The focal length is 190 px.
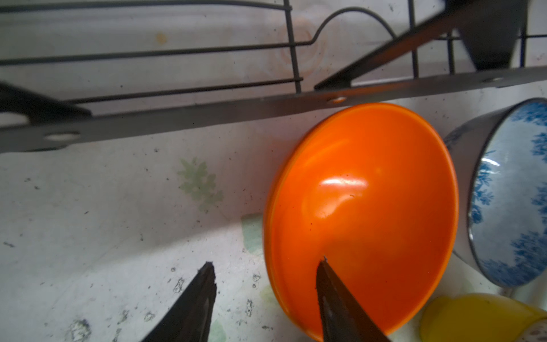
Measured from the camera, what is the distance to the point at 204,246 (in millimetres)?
128

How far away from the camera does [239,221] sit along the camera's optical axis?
133 millimetres

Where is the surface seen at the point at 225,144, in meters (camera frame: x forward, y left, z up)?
(0.126, 0.027, 0.013)

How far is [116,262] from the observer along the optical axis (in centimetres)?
11.5

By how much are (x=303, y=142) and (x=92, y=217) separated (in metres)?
0.12

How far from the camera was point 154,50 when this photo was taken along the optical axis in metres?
0.11

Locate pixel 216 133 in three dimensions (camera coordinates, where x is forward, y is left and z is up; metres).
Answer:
(0.124, 0.032, 0.019)

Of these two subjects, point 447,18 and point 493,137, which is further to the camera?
point 493,137

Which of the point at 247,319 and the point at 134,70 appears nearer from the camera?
the point at 134,70

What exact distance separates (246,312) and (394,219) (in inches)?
4.66

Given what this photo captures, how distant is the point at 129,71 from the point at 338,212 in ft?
0.47

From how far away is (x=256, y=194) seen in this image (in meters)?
0.14

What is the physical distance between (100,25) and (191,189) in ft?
0.31

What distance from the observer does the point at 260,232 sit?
0.14m

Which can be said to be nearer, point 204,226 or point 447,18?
point 447,18

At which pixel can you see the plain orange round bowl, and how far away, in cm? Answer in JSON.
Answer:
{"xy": [363, 189], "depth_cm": 12.1}

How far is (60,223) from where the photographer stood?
106 millimetres

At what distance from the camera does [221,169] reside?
0.416ft
